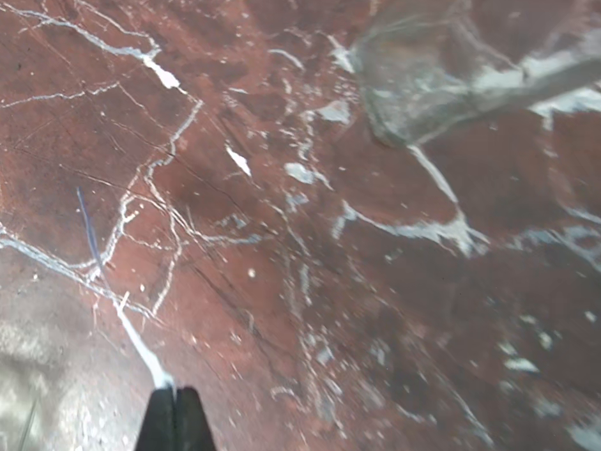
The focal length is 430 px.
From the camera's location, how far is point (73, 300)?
0.588ft

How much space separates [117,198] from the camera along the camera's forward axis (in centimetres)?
18.5

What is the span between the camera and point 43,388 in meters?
0.18

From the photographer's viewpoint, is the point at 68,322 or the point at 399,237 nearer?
the point at 68,322

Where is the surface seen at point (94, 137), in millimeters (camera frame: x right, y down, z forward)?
(-95, -38, 182)

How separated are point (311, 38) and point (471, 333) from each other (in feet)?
0.46

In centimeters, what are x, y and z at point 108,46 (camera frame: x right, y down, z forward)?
(-9.0, -7.9, 18.4)

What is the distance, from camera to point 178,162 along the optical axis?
19.2 cm

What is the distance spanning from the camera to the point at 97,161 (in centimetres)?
18.2

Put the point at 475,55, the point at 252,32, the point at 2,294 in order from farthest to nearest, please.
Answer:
the point at 475,55, the point at 252,32, the point at 2,294

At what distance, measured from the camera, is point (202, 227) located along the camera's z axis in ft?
0.64

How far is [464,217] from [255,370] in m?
0.11

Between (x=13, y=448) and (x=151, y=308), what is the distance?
8.2 centimetres

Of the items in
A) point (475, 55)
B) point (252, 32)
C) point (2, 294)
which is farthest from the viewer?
point (475, 55)

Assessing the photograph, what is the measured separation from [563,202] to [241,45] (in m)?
0.16

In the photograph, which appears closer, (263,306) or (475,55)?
(263,306)

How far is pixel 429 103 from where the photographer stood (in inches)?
8.71

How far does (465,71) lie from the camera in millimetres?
226

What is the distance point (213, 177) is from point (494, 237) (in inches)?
4.98

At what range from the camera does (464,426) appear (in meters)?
0.22

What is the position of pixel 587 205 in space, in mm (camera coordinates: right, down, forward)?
(120, -11, 237)

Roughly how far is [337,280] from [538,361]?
88mm
